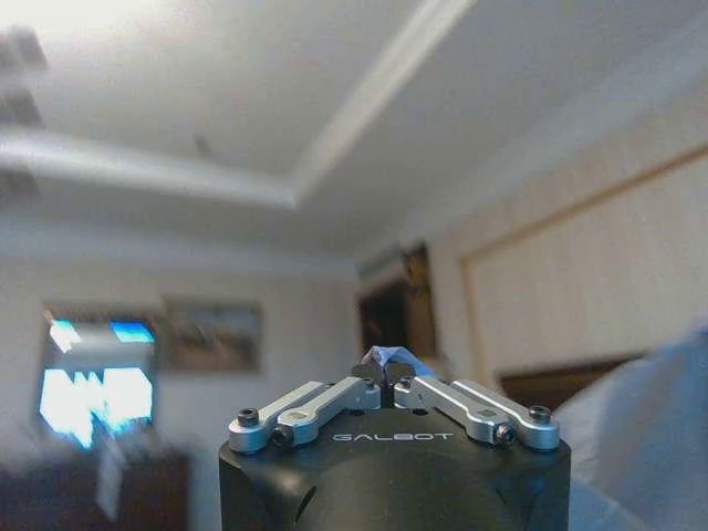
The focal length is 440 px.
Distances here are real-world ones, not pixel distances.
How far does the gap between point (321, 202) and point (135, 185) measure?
123.6cm

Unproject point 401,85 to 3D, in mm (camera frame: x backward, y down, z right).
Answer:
(-2057, -878, 210)

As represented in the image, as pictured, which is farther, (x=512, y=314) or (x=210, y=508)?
(x=210, y=508)

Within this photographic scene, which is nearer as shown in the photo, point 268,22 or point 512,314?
point 268,22

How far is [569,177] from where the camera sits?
235.1 cm

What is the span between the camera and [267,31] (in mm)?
1868

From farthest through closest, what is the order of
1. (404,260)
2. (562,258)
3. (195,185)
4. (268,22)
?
(404,260)
(195,185)
(562,258)
(268,22)

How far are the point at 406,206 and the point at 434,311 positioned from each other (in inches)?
32.88

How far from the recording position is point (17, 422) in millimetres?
2824

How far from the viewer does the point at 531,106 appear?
2323 mm

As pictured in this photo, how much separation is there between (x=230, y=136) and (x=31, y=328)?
1.992 meters

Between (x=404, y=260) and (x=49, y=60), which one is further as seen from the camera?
(x=404, y=260)

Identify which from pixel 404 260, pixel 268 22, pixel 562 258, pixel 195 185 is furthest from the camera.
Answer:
pixel 404 260

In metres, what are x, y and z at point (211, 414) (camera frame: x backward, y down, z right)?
(-3.418, 1.131, -1.142)

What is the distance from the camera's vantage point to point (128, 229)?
337.8 cm

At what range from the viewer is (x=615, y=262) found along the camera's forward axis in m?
2.077

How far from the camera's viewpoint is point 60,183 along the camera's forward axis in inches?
104.50

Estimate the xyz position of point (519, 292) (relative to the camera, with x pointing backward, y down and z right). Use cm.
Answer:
(-257.0, 12.8, 96.1)

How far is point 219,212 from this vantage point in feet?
10.608

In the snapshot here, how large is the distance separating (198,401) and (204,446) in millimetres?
342

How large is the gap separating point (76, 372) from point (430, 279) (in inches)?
103.71

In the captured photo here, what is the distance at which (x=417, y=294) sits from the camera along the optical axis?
11.241 ft

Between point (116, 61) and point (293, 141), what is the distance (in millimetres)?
1003
